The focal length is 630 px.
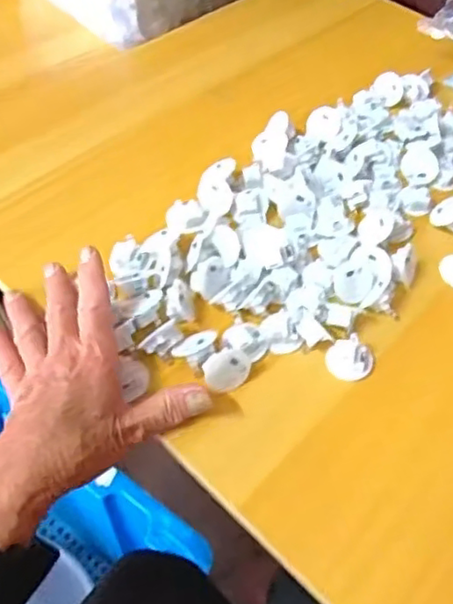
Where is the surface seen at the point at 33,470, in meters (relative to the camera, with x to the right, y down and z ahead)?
(-0.102, 0.089, 0.354)

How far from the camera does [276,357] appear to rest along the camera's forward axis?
450 millimetres

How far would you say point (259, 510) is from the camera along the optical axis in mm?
386

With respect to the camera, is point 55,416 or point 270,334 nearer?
point 55,416

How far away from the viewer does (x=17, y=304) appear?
0.479 meters

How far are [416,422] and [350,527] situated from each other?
0.084 m

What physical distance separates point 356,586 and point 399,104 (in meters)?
0.452

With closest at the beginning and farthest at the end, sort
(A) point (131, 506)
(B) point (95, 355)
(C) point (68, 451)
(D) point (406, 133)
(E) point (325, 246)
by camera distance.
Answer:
(C) point (68, 451)
(B) point (95, 355)
(E) point (325, 246)
(D) point (406, 133)
(A) point (131, 506)

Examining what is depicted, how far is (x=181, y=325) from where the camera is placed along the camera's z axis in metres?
0.454

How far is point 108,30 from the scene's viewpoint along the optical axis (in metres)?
0.746

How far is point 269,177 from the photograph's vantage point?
0.537 meters

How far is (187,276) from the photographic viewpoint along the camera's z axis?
1.582ft

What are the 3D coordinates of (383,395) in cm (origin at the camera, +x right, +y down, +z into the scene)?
(10.9, 6.5, 43.4)

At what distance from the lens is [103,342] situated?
1.363 feet

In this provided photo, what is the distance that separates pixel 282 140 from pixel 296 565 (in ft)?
1.167

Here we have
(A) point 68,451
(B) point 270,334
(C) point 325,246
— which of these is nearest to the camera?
(A) point 68,451

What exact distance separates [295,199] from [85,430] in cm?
25.4

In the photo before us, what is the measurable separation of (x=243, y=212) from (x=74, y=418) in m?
0.224

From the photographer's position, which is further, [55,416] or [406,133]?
[406,133]

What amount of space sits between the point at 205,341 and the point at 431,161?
27.9 centimetres

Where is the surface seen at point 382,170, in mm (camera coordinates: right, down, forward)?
(142, -119, 553)

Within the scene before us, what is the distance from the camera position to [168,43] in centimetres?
73.0

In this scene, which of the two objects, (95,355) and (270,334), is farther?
(270,334)
